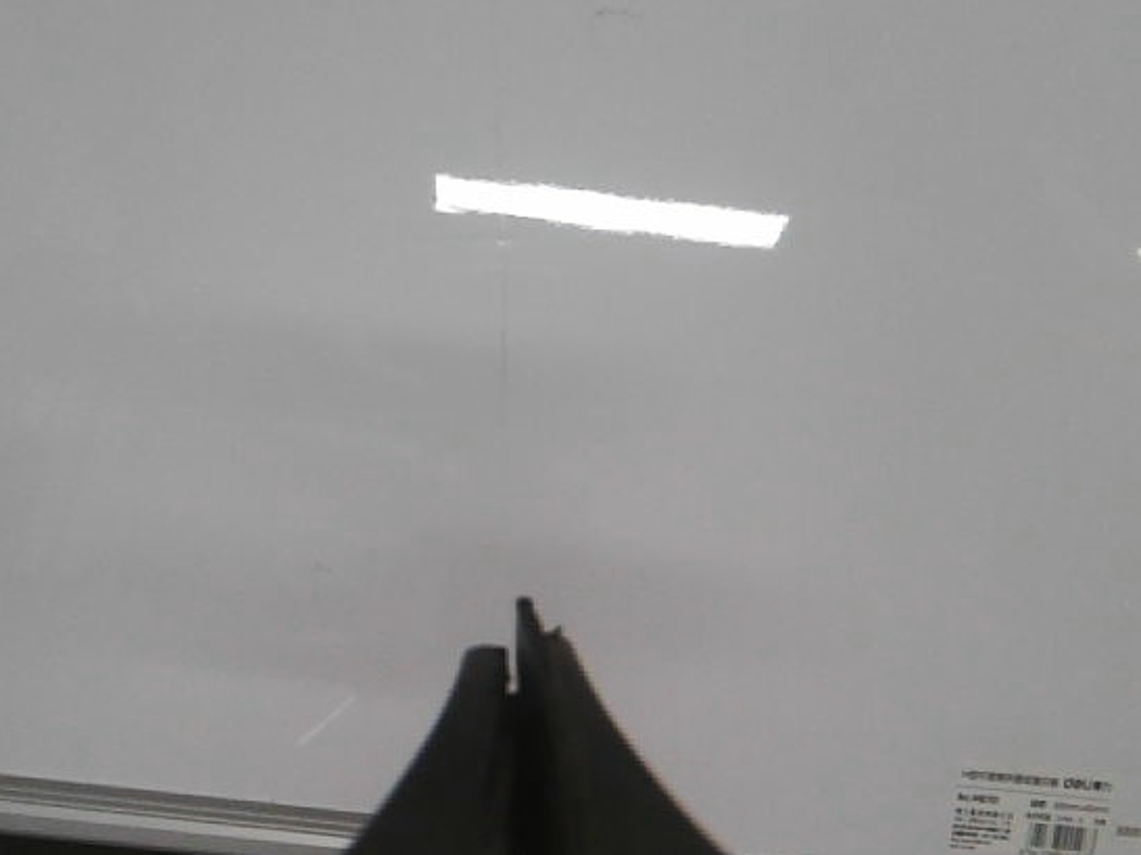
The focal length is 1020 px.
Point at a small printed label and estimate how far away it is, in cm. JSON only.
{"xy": [1008, 810], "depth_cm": 32.6}
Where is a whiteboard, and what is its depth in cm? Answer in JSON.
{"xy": [226, 428], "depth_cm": 30.8}
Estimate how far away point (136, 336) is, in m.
0.30
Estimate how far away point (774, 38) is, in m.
0.29
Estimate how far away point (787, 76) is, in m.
0.29
